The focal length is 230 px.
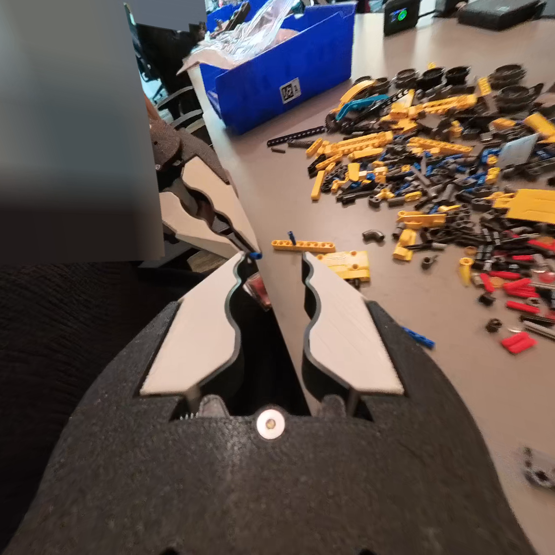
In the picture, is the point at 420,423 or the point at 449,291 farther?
the point at 449,291

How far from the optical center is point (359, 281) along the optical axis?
0.21m

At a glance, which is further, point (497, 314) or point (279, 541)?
point (497, 314)

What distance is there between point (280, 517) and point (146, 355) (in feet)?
0.18

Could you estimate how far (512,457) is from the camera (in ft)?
0.41

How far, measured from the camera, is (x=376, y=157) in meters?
0.31

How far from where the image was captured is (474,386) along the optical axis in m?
0.15

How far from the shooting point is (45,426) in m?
0.13

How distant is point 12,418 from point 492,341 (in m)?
0.29

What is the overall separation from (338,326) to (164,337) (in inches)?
2.36

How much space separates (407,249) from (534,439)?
14.4 centimetres

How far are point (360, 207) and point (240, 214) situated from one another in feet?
0.49

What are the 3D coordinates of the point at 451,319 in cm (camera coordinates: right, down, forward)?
(12.9, 3.1, 17.2)

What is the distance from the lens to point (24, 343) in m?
0.14

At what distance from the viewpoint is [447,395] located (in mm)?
62

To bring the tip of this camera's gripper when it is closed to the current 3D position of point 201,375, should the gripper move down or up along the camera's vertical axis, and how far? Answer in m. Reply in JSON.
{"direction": "down", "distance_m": 0.042}

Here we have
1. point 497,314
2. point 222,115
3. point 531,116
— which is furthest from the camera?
point 222,115

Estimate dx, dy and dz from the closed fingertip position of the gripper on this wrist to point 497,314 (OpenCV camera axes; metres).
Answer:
(0.156, 0.040, 0.013)

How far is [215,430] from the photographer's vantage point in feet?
0.17

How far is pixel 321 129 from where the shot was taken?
0.39 m

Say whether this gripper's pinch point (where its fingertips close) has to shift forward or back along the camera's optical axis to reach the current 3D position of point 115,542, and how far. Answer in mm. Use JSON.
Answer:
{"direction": "back", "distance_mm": 115}

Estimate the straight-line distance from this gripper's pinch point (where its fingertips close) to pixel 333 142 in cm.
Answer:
27.9

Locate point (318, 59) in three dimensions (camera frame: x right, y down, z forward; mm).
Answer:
(78, -410, 439)

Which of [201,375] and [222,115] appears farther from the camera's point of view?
[222,115]

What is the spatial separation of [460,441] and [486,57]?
22.67 inches

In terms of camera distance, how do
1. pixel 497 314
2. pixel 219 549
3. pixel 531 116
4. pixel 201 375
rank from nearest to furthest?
pixel 219 549, pixel 201 375, pixel 497 314, pixel 531 116

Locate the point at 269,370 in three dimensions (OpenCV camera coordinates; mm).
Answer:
(-8, 90, 227)
